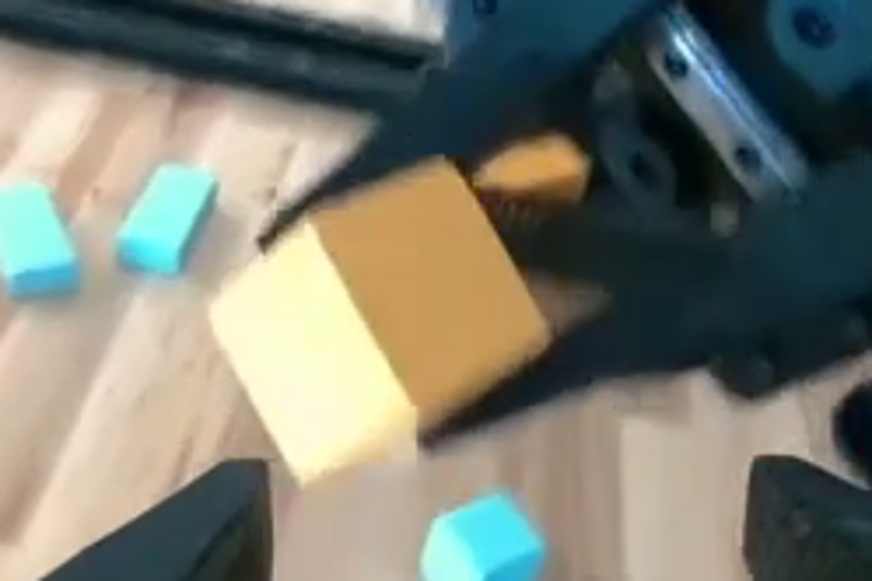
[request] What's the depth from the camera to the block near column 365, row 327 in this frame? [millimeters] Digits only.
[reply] 141
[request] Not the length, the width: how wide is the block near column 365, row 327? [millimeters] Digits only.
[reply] 40
